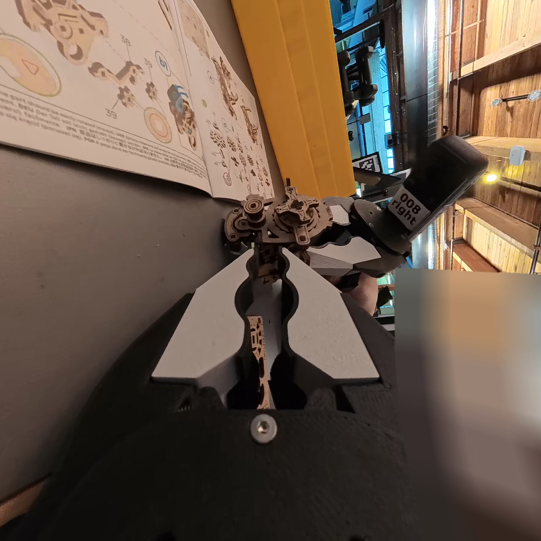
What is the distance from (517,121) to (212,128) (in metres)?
5.594

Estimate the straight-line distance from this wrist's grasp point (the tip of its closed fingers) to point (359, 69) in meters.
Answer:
1.018

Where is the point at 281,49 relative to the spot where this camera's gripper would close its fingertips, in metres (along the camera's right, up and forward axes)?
(0.014, 0.247, 0.116)

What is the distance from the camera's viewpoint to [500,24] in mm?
3552

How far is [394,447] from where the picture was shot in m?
0.047

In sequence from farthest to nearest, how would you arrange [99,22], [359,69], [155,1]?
[359,69] > [155,1] > [99,22]

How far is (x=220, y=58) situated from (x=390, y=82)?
21.789ft

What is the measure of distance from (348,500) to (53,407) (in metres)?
0.077

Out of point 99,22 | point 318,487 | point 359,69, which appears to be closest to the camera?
point 318,487

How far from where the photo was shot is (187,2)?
159mm

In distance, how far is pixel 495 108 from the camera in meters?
3.945

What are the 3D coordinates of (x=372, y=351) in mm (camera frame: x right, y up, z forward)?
(32, -25, 71)

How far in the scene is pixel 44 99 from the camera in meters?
0.070

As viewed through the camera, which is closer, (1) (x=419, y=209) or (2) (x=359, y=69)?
(1) (x=419, y=209)

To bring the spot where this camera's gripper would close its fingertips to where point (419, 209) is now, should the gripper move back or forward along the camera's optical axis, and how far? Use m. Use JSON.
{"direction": "forward", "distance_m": 0.064}

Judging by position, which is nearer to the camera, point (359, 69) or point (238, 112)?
point (238, 112)

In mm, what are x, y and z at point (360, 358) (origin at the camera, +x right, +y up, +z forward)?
(27, -27, 69)

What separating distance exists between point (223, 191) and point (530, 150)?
458.1cm

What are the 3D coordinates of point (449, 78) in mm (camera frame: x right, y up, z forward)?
(3391, 3647, 4305)

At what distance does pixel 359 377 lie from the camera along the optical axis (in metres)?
0.064

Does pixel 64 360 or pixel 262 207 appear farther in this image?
pixel 262 207

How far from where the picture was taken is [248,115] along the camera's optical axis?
0.833ft

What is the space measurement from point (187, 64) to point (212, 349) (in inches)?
7.20

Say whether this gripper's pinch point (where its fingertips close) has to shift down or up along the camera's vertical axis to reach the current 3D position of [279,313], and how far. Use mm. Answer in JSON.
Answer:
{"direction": "down", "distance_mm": 61}

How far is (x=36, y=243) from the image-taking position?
6.4 cm

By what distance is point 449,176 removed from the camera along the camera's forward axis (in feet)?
0.604

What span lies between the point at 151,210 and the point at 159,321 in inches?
2.11
